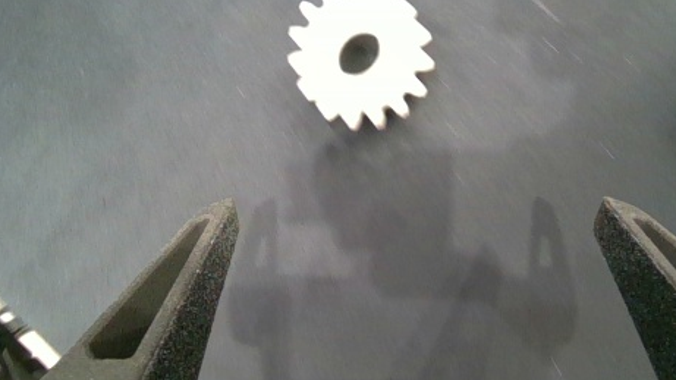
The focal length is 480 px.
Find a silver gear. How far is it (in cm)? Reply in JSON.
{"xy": [352, 96], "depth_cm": 14.8}
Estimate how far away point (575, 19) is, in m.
0.162
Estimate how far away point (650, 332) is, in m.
0.100
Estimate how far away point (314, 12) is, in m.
0.147
